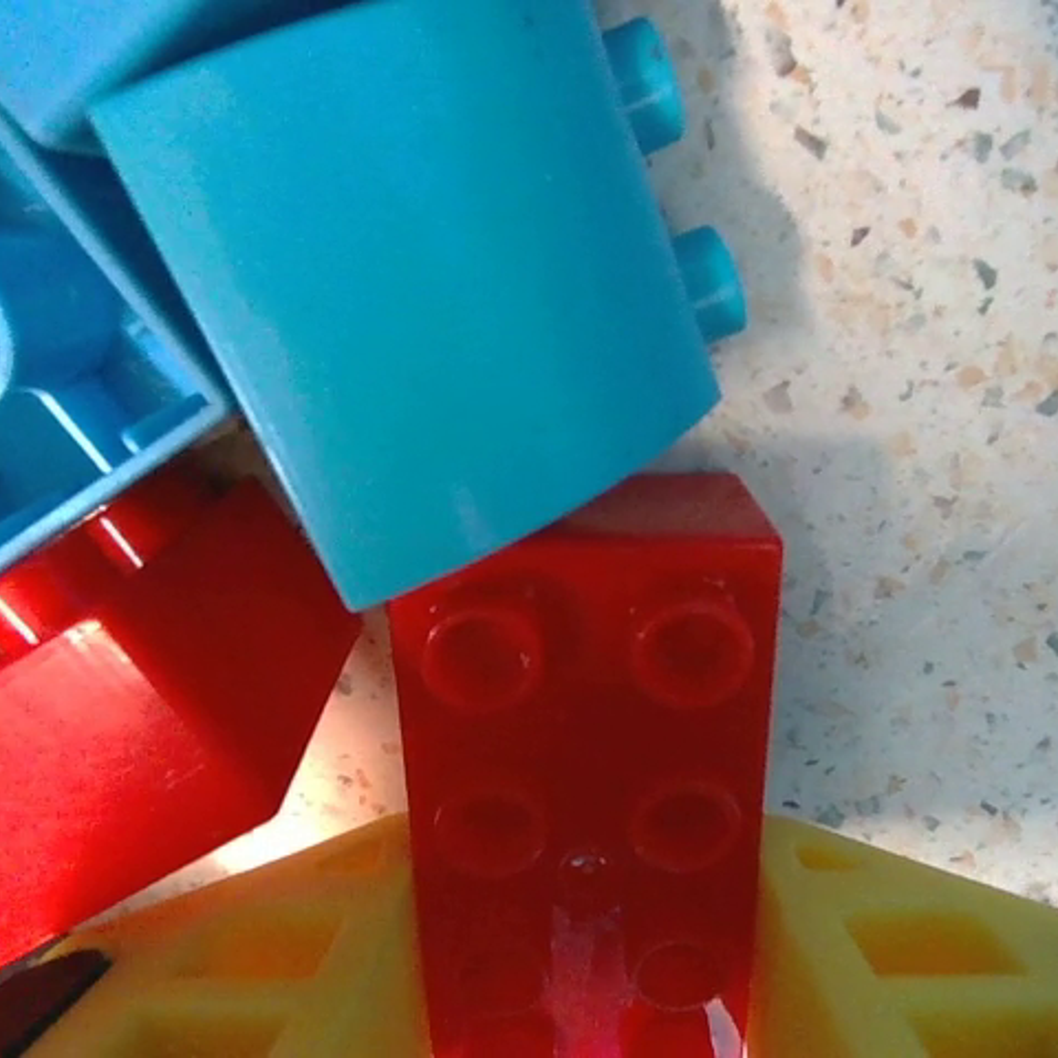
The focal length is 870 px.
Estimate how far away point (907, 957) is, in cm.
7.1
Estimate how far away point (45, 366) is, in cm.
6.2
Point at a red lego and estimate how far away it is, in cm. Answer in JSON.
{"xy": [583, 750], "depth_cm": 7.0}
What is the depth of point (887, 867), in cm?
7.6
